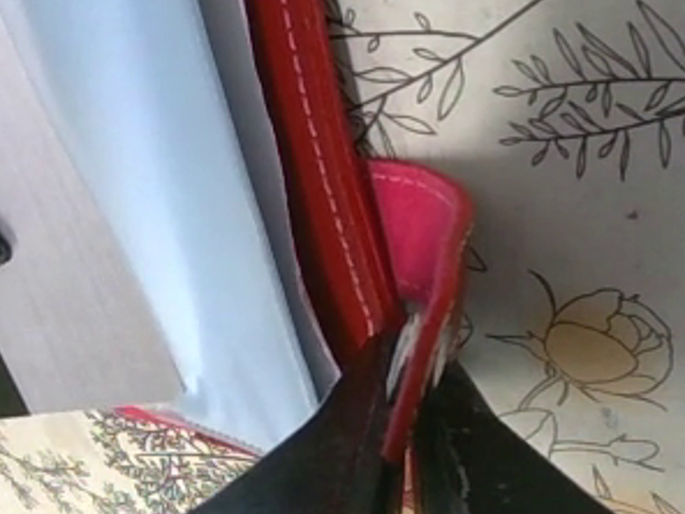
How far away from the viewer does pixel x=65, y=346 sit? Roughly 0.19 metres.
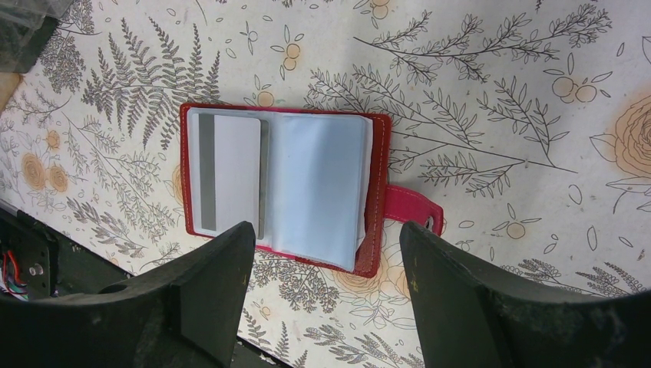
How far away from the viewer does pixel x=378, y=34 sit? Roughly 0.19 metres.
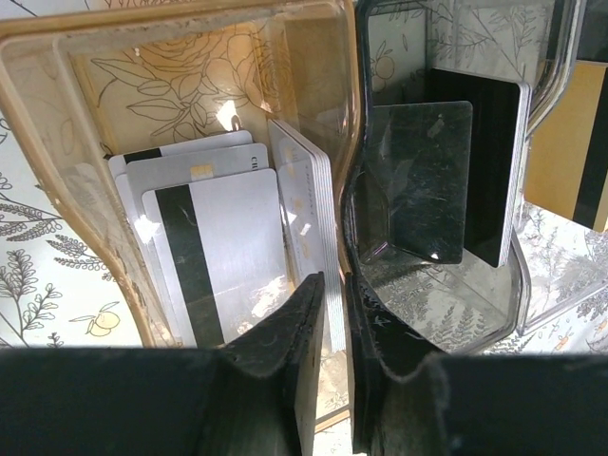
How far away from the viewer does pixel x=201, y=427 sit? Roughly 0.03 metres.
